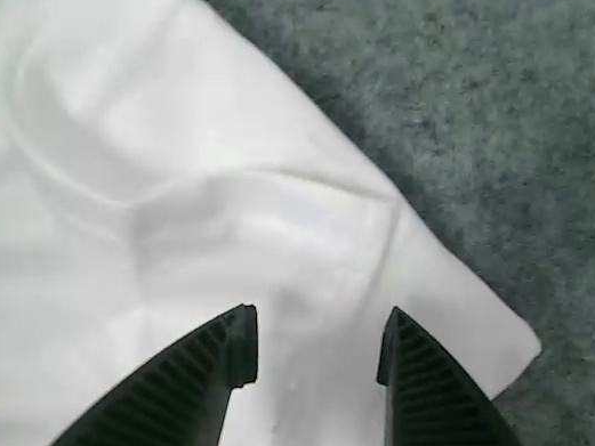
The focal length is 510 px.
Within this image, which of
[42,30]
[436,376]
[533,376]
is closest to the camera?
[436,376]

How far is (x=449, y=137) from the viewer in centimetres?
16.0

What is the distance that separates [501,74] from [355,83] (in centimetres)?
4.5

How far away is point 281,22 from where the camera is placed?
152 mm

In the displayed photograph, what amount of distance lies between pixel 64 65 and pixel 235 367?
9.8 cm

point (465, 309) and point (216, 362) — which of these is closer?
point (216, 362)

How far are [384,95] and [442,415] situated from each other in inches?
3.85

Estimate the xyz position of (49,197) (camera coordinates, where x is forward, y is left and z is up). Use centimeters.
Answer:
(14.8, 7.1, 0.7)

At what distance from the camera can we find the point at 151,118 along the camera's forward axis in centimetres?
14.9

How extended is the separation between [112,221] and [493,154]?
11.7cm

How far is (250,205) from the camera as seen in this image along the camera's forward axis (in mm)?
146

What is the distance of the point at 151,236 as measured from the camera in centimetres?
14.7

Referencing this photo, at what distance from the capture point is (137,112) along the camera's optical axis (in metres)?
0.15

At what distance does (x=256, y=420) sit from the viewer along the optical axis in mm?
161

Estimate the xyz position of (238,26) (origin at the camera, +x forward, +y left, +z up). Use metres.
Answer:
(0.151, 0.017, 0.057)

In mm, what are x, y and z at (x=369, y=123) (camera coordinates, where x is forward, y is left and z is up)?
(157, -22, 30)

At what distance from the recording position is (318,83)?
6.08 inches

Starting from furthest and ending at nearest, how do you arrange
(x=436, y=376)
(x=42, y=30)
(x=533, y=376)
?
1. (x=533, y=376)
2. (x=42, y=30)
3. (x=436, y=376)

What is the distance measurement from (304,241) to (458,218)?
0.168 ft

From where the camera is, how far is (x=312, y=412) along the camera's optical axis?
0.16 m

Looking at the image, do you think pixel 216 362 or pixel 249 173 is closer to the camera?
pixel 216 362

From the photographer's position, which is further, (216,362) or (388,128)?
(388,128)

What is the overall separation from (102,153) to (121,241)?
26 mm
